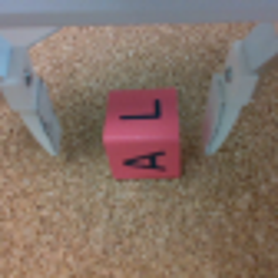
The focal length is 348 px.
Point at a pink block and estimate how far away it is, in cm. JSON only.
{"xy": [140, 133], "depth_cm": 17.0}
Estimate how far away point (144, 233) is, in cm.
17.4
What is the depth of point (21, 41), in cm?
25.2
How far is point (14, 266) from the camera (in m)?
0.17
